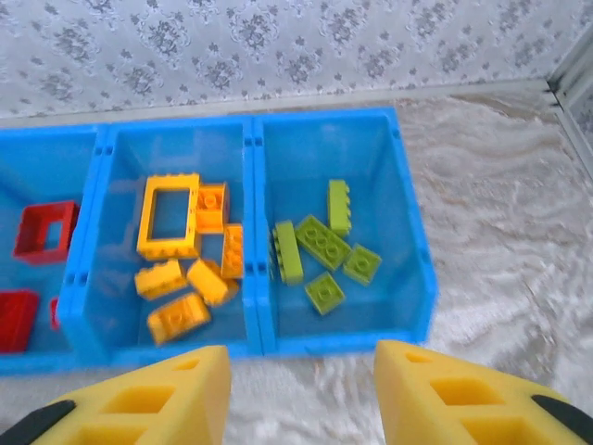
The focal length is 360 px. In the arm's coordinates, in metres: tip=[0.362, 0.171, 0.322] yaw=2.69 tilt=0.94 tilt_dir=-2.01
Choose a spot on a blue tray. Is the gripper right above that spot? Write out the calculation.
Blue tray: pixel (324, 115)
Spot straight below the gripper: (309, 403)
Gap right in the image ≈ 0.026 m
Gap up in the image ≈ 0.270 m
Image right, in the arm's axes = (cos(yaw), sin(yaw)) = (cos(2.69), sin(2.69)) = (-0.900, 0.436)
Image up, in the arm's axes = (-sin(yaw), cos(yaw)) = (-0.436, -0.900)
Move = gap right × image right + gap up × image up = 0.026 × (-0.900, 0.436) + 0.270 × (-0.436, -0.900) = (-0.141, -0.232) m
Target = tip + move = (0.362, 0.171) + (-0.141, -0.232) = (0.221, -0.061) m
Distance to move = √((-0.141)² + (-0.232)²) = 0.271 m
Lined up (within 0.02 m)? 0.271 ≥ 0.02, so no
